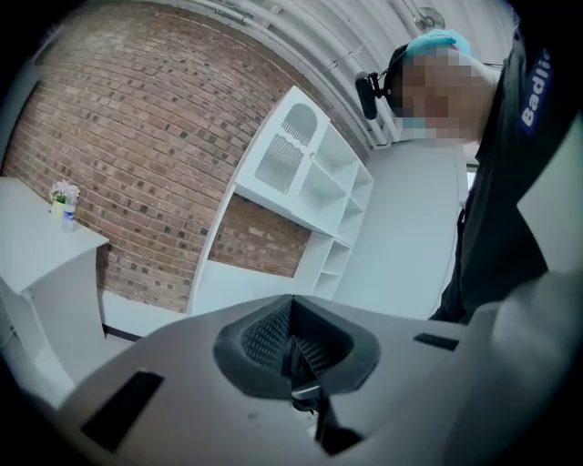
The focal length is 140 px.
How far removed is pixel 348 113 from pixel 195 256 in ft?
6.593

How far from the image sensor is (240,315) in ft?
0.241

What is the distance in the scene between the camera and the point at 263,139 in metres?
0.532

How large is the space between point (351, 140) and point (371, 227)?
1.011 m

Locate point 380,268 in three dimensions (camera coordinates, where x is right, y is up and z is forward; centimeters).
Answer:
(80.4, -34.3, 110.6)

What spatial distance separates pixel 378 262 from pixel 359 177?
2.624ft

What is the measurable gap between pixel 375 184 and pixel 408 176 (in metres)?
0.375

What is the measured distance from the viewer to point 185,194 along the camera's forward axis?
2.143 feet

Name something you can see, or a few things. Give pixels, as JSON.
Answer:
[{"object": "small plant", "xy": [62, 193]}, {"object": "white table", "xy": [46, 246]}]

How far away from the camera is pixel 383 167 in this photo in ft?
4.571

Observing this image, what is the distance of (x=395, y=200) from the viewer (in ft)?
3.899

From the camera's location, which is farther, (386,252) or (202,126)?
(386,252)

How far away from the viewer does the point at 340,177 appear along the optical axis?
40.44 inches

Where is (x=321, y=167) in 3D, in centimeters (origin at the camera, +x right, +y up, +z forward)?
(17.2, 36.8, 75.9)

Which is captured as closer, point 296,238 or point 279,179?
point 279,179

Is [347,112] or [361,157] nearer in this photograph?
[347,112]

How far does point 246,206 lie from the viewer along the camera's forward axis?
2.820 feet

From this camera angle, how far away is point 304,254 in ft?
3.501
